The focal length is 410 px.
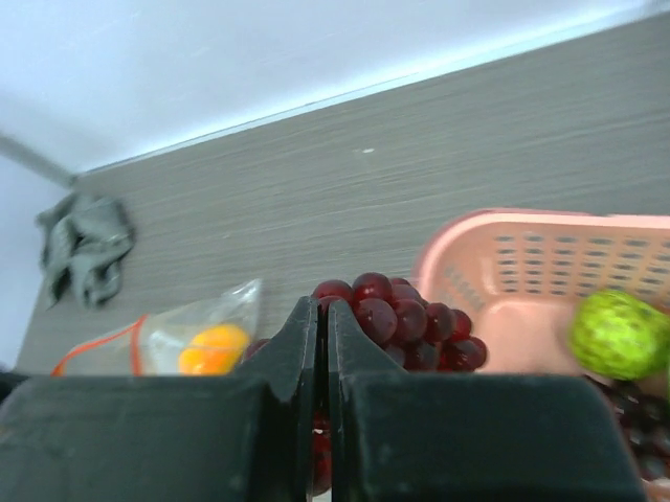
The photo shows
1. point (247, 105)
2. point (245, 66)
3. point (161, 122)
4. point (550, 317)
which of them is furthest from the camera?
point (161, 122)

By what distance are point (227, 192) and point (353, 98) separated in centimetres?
25.9

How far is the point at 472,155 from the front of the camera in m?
0.53

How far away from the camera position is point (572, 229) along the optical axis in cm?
29.3

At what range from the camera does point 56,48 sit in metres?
0.64

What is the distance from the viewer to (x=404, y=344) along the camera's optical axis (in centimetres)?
14.9

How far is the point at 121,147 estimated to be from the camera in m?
0.87

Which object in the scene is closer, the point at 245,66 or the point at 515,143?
the point at 515,143

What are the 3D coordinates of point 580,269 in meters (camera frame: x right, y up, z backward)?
(0.214, -0.012, -0.348)

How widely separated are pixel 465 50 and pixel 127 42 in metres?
0.51

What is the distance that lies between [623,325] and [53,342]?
2.835 ft

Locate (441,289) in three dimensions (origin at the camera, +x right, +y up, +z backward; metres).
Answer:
(0.090, -0.027, -0.331)

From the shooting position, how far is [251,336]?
57.1cm

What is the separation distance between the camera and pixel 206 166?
74.6cm

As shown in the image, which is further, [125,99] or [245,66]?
[125,99]

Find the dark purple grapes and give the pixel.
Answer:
[403,320]

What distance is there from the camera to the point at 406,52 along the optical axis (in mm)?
612

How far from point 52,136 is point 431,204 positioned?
79.2cm
